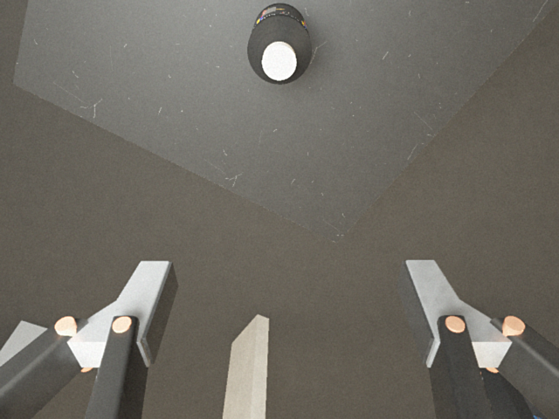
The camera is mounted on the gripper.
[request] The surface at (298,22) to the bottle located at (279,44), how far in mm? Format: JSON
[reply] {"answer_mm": 46}
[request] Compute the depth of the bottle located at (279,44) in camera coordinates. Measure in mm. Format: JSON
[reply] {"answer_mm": 327}
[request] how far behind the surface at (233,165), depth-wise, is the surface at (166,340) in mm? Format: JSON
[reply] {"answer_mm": 1270}
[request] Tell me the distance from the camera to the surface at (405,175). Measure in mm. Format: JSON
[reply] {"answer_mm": 1271}
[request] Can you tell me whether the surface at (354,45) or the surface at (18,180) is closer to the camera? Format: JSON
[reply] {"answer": "surface at (354,45)"}
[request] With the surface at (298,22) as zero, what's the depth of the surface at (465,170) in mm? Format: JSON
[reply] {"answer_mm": 905}
